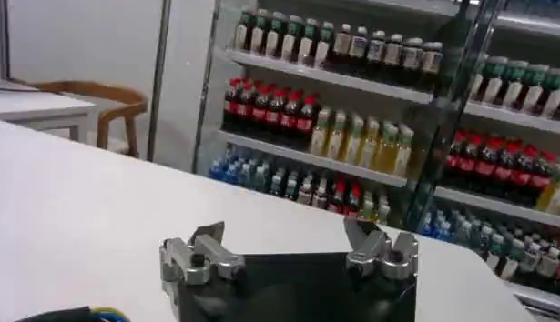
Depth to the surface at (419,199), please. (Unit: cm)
120
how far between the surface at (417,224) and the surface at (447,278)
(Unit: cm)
79
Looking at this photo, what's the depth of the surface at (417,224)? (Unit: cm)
122
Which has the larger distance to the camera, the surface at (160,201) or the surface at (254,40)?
surface at (254,40)
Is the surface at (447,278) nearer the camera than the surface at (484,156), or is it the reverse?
surface at (447,278)
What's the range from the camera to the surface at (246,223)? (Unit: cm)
51
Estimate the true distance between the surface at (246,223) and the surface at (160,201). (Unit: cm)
15
